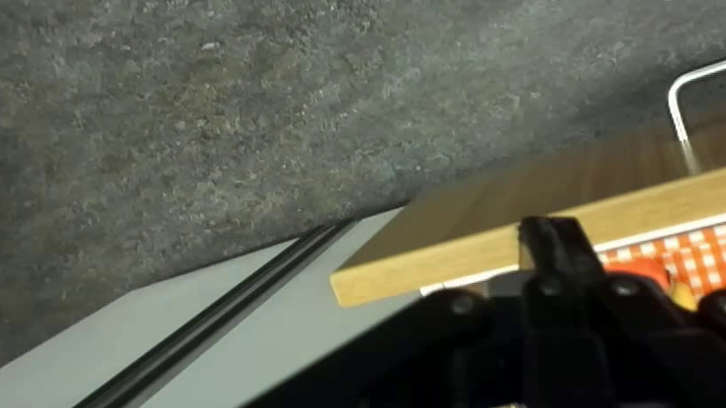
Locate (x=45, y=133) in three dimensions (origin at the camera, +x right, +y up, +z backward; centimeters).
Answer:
(-74.0, 16.8, -159.6)

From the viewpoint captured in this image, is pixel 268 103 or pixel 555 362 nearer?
pixel 555 362

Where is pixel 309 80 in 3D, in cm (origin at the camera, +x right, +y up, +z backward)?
(-10.3, 24.4, -128.1)

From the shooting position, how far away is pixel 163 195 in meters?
1.52

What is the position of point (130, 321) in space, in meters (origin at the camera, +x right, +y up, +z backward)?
(-0.363, -0.184, -1.073)

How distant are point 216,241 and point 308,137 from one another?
35.6cm

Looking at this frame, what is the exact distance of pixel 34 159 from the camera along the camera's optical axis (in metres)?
1.63

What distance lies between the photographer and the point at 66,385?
0.83 metres

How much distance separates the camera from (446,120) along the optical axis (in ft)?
3.84

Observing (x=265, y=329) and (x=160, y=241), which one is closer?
(x=265, y=329)

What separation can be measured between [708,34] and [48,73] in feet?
4.53

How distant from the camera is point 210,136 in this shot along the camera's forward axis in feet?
4.66

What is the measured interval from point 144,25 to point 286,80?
1.152ft

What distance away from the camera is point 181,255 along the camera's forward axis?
1551 mm

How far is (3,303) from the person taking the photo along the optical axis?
1.82 meters

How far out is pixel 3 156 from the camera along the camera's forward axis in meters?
1.66

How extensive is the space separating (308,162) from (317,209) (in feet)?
0.33

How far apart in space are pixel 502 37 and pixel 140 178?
897 millimetres

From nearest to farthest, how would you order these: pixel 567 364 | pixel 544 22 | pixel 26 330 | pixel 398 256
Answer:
pixel 567 364, pixel 398 256, pixel 544 22, pixel 26 330

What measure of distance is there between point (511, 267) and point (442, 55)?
0.91m

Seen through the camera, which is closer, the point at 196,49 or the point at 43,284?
the point at 196,49

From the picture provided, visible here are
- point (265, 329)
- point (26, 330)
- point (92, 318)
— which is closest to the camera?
point (265, 329)

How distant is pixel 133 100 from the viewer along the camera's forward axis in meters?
1.48
